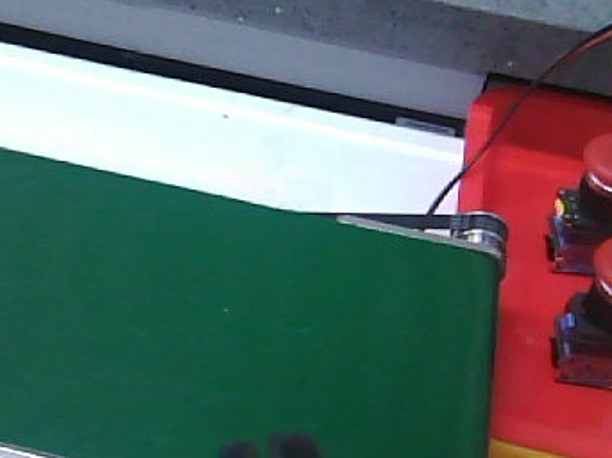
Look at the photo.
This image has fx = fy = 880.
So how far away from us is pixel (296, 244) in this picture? approx. 39.3 centimeters
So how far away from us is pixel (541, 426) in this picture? approx. 38.7 centimeters
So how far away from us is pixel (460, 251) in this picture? approx. 40.0 centimeters
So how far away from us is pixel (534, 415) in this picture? approx. 42.2 centimeters
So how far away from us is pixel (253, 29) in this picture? approx. 54.2 centimeters
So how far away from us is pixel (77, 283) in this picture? approx. 36.5 centimeters
